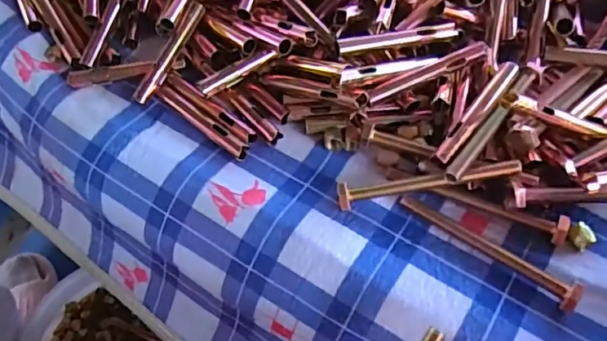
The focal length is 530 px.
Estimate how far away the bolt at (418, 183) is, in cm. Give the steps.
Edges: (337, 196), (519, 172)
Real span ≈ 10.8 cm
Apparent span = √((519 − 337)² + (196 − 172)²) = 184 px
Distance from the camera = focal length × real span / apparent span = 530 × 10.8 / 184 = 31.1 cm
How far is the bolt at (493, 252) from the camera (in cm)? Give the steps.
Edges: (400, 204), (581, 297)
Real span ≈ 11.3 cm
Apparent span = √((581 − 400)² + (297 − 204)²) = 203 px
Distance from the camera = focal length × real span / apparent span = 530 × 11.3 / 203 = 29.5 cm
